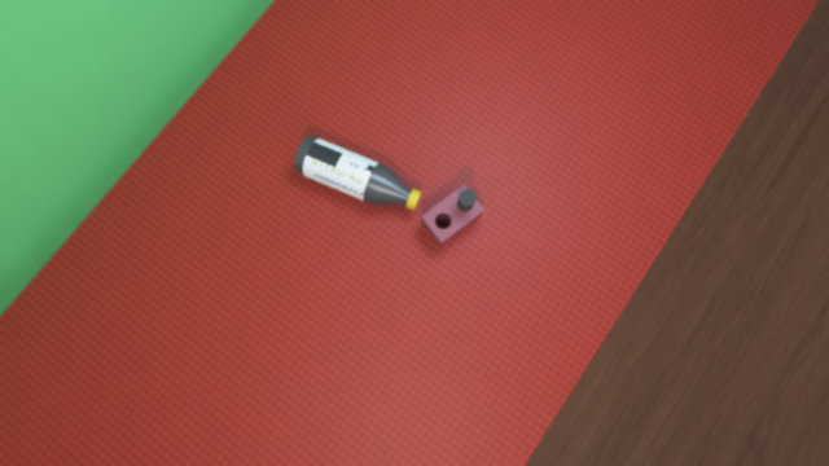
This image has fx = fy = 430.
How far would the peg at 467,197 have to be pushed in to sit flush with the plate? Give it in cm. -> 3.6
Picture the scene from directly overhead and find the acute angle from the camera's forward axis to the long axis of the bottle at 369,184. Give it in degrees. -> 64
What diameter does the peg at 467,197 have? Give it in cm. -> 2.4
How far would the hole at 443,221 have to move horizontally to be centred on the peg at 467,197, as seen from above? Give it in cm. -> 4.1
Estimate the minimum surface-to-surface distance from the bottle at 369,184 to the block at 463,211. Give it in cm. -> 1.7
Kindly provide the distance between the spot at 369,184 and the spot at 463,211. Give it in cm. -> 14.1
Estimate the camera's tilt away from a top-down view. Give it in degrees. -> 10
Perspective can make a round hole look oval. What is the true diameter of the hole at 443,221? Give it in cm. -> 2.4
